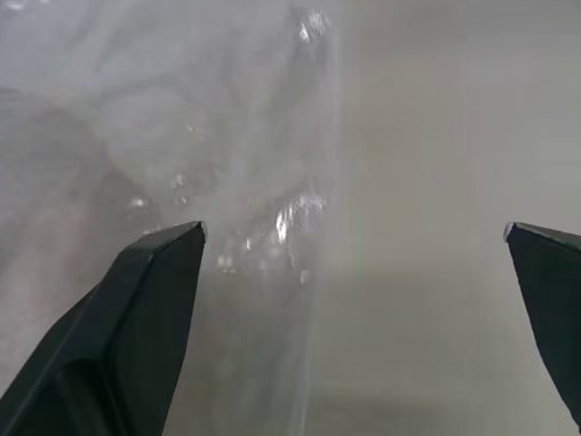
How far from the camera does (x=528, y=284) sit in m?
0.090

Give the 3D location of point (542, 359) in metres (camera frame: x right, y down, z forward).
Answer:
(0.049, 0.028, 0.084)

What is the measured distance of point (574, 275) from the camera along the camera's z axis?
0.074m

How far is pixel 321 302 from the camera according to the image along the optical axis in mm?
135

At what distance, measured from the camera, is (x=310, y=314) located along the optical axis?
13.4 centimetres

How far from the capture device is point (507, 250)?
0.120 metres

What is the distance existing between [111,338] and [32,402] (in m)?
0.012

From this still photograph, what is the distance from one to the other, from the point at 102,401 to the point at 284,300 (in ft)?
0.261

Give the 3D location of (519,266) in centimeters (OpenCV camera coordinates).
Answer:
(5.0, 1.0, 9.4)

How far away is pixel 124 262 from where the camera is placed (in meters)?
0.078

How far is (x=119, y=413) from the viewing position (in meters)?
0.065

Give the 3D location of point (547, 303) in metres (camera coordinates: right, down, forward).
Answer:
(0.050, 0.017, 0.083)

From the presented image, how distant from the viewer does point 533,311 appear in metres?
0.088

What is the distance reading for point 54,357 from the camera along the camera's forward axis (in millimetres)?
63

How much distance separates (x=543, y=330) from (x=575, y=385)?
0.042ft
